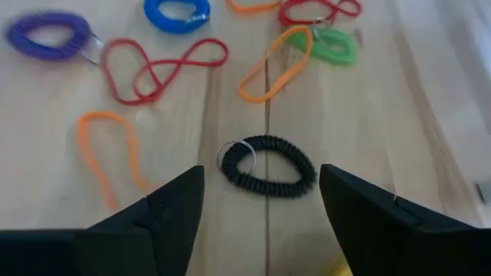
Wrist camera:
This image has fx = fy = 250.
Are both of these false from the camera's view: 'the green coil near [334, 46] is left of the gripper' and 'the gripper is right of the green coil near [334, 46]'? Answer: yes
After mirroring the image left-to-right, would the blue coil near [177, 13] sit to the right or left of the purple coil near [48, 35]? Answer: left
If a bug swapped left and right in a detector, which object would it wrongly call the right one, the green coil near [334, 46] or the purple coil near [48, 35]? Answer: the purple coil
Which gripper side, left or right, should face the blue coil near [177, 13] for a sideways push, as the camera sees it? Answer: left
